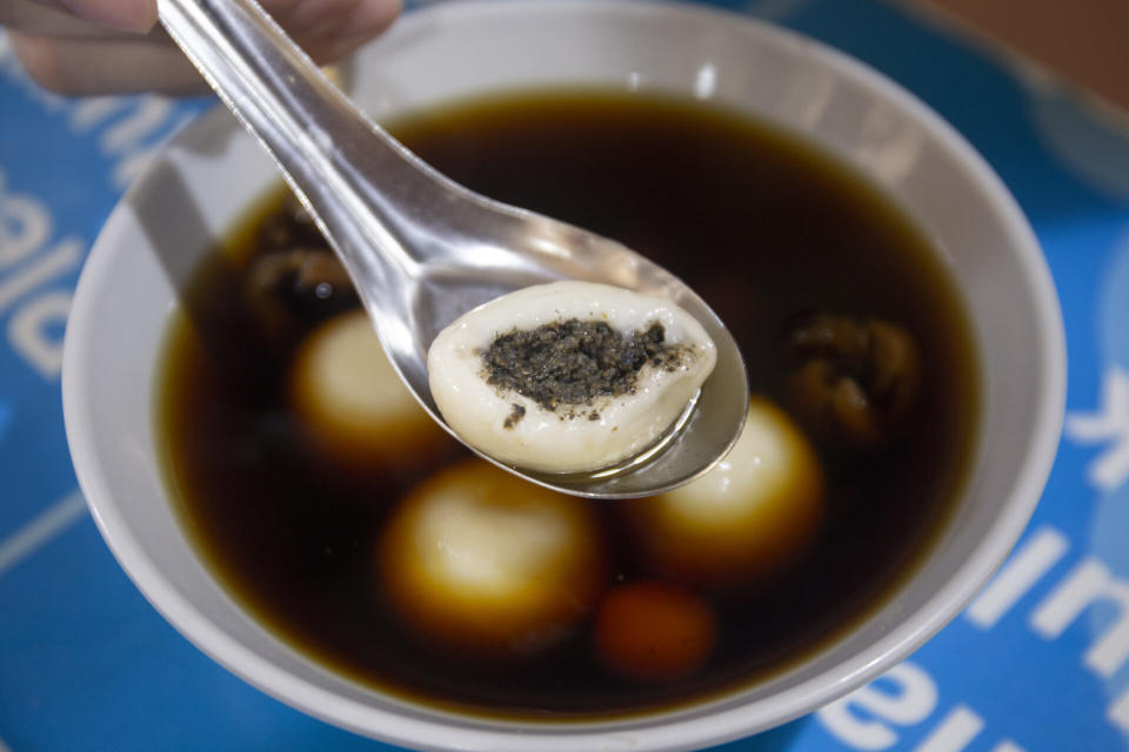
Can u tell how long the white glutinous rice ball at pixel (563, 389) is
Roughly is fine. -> approx. 0.03 m
